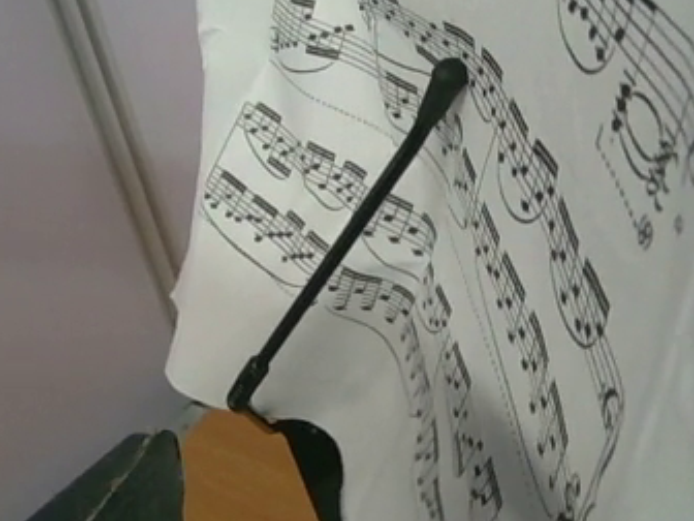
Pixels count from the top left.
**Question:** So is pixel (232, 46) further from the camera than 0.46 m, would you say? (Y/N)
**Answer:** N

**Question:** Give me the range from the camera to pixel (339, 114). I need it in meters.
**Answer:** 0.168 m

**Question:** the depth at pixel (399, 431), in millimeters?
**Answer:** 168 mm

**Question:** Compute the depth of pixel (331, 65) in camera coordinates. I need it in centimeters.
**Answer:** 16.6 cm

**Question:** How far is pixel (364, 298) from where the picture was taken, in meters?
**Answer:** 0.171 m

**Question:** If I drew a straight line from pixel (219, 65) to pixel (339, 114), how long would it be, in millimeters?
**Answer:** 47 mm

